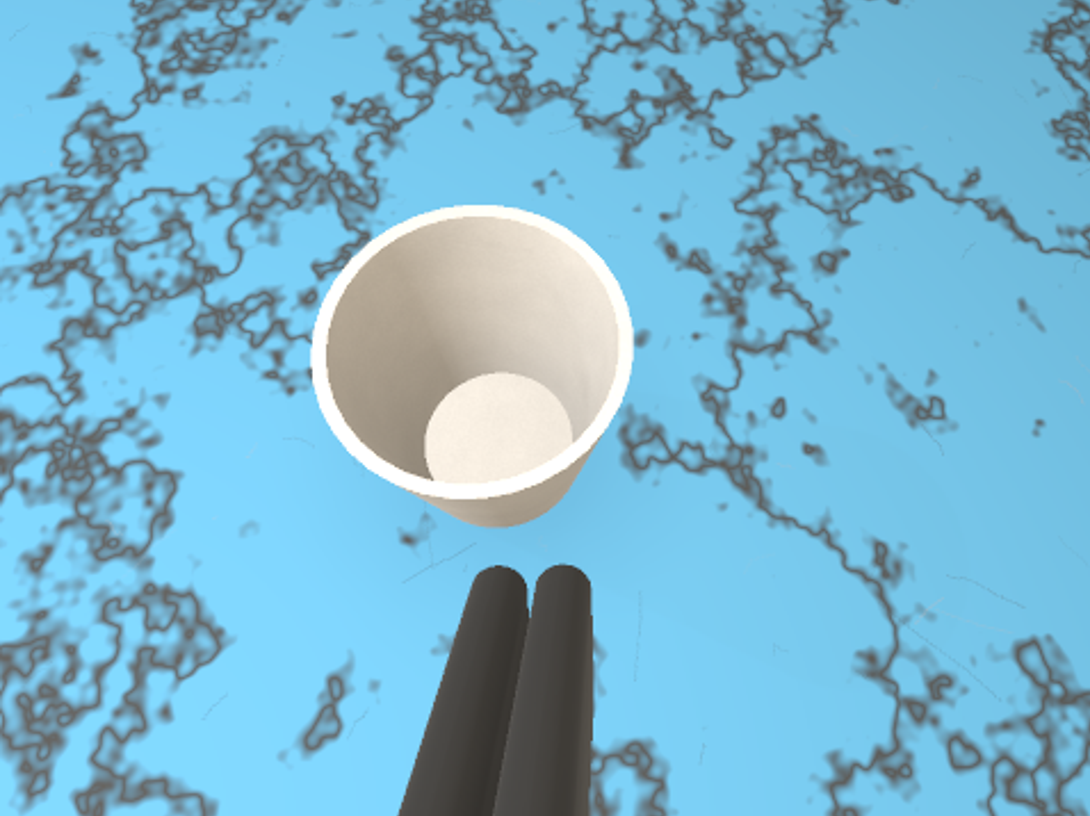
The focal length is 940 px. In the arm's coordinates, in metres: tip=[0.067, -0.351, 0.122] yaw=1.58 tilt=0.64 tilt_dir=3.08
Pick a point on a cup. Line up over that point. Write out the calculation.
Cup: pixel (475, 358)
Where the gripper would land, going straight down: (558, 704)
Gap right in the picture ≈ -0.024 m
Gap up in the picture ≈ 0.090 m
Picture right, in the arm's axes = (cos(yaw), sin(yaw)) = (cos(1.58), sin(1.58)) = (-0.009, 1.000)
Picture up, in the arm's axes = (-sin(yaw), cos(yaw)) = (-1.000, -0.009)
Move = gap right × picture right + gap up × picture up = -0.024 × (-0.009, 1.000) + 0.090 × (-1.000, -0.009) = (-0.090, -0.025) m
New position = tip + move = (0.067, -0.351) + (-0.090, -0.025) = (-0.023, -0.376) m
Length of the move = √((-0.090)² + (-0.025)²) = 0.093 m
Lined up already (within 0.02 m)? 0.093 ≥ 0.02, so no
